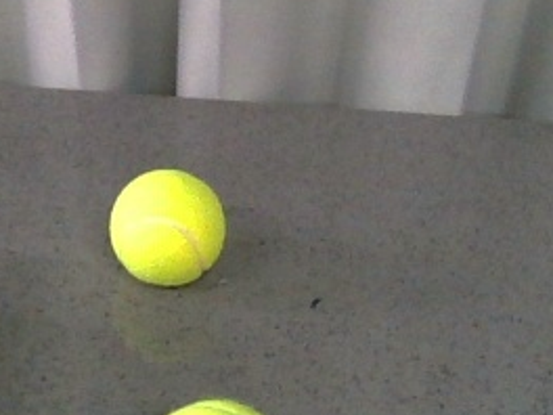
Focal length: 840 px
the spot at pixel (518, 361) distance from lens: 48.5 cm
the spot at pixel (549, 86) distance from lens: 72.2 cm
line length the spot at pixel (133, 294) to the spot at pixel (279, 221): 11.7 cm
